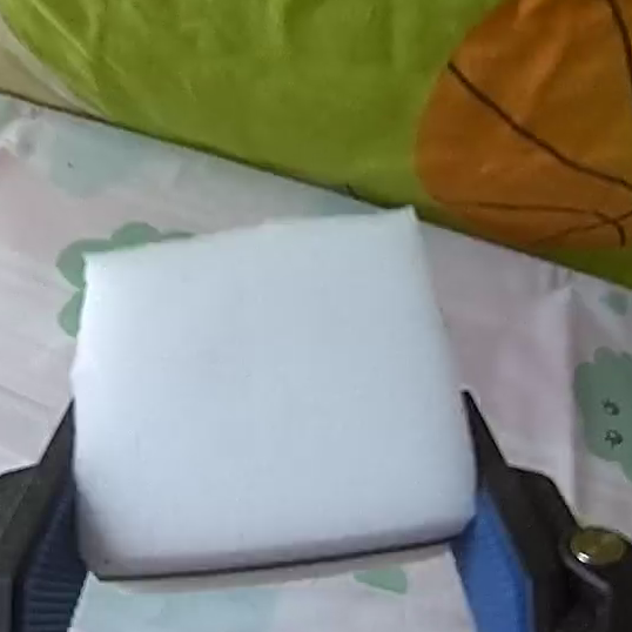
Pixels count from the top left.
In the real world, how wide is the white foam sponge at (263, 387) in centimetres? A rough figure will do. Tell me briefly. About 6 cm, judging by the image.
